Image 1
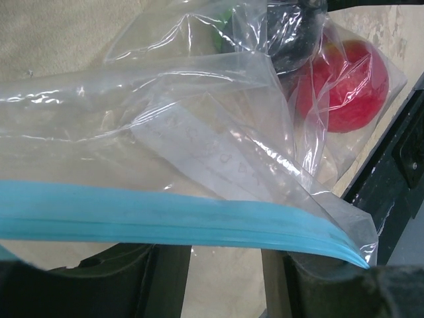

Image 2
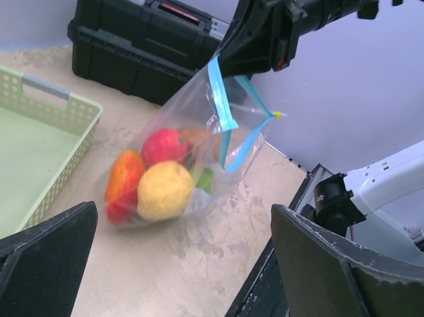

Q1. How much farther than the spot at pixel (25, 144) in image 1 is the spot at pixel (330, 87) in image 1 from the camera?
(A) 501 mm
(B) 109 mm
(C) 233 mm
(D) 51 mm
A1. D

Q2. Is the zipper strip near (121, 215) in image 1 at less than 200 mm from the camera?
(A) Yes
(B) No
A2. A

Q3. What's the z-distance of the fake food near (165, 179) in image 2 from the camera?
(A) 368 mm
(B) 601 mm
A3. A

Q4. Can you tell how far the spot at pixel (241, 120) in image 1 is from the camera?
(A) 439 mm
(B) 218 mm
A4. B

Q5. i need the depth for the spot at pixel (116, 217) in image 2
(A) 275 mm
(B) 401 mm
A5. B

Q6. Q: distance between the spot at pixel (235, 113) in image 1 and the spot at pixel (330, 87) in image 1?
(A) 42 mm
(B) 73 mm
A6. B

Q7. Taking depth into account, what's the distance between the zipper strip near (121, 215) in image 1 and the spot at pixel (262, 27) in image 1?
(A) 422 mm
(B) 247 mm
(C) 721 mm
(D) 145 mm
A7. D

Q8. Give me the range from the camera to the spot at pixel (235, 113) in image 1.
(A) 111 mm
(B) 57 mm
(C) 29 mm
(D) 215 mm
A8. D

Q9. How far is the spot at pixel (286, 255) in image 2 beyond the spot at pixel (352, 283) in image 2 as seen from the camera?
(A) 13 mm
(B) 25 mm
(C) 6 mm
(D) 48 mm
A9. D

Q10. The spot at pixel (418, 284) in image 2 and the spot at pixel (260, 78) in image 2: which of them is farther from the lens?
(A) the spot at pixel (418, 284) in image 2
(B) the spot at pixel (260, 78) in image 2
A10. B

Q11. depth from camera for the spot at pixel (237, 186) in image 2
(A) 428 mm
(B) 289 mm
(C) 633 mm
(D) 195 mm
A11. C

